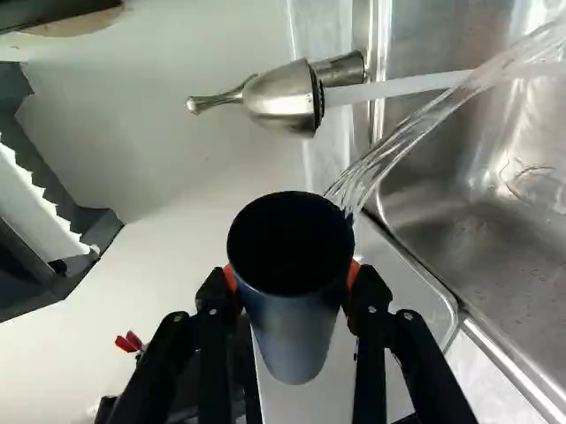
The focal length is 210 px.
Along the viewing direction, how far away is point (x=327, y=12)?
346 millimeters

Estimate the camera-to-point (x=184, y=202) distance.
478 millimeters

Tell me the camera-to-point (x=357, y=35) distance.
314 millimeters

